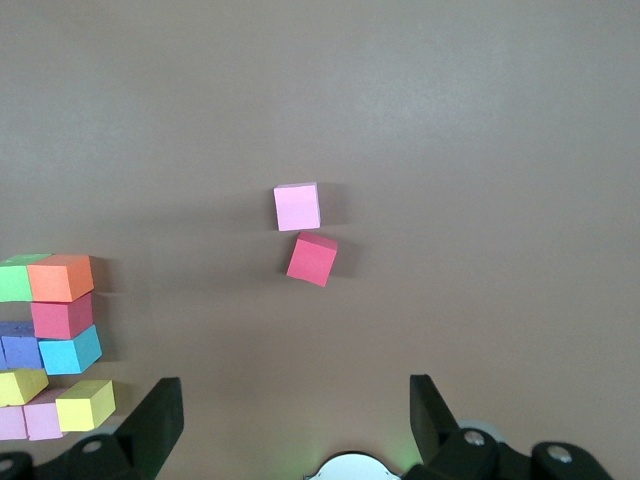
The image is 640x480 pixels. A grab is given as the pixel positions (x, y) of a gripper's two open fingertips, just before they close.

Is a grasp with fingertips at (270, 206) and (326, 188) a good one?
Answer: Yes

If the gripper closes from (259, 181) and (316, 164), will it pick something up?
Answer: No

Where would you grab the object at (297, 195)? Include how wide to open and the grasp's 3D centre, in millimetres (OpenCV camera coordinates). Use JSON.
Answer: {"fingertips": [[272, 208], [325, 202]], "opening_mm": 79, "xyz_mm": [-34, -54, 574]}

